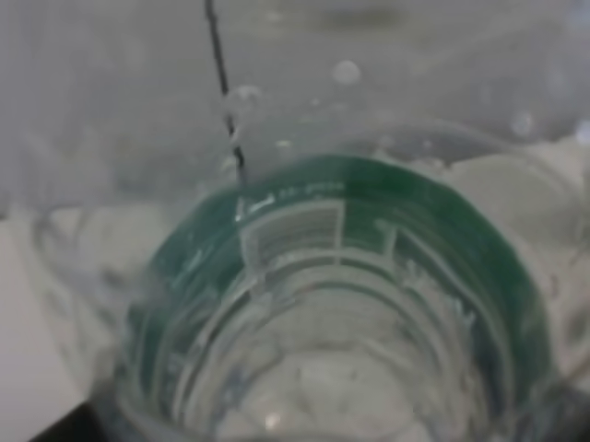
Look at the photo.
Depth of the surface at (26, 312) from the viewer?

I'd say 29.0 centimeters.

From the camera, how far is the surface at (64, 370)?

Maybe 25.9 centimeters.

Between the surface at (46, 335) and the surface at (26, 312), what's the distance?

Somewhere around 2.3 centimeters.

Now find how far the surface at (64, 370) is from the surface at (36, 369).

Roughly 1.3 centimeters in a straight line.

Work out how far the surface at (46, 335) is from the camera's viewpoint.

About 27.7 centimeters from the camera.

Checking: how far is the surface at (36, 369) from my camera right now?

I'd say 26.0 centimeters.

